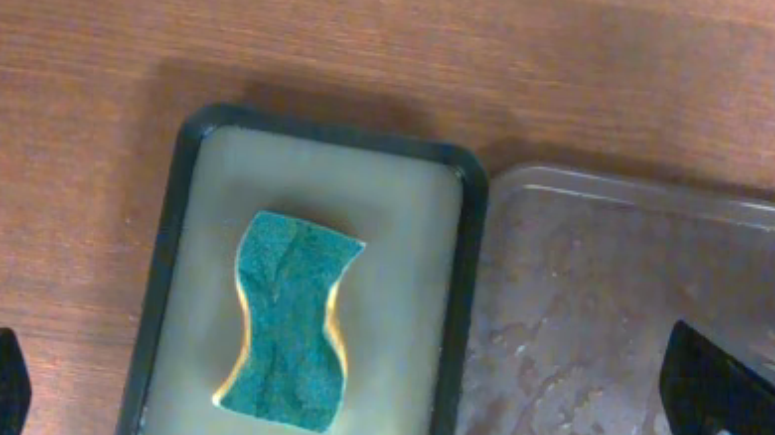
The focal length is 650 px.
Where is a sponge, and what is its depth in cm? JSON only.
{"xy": [283, 386], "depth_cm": 37.0}
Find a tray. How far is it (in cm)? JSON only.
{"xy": [619, 257], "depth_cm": 42.6}
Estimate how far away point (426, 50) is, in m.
0.45
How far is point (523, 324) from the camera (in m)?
0.41
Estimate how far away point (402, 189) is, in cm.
42.2
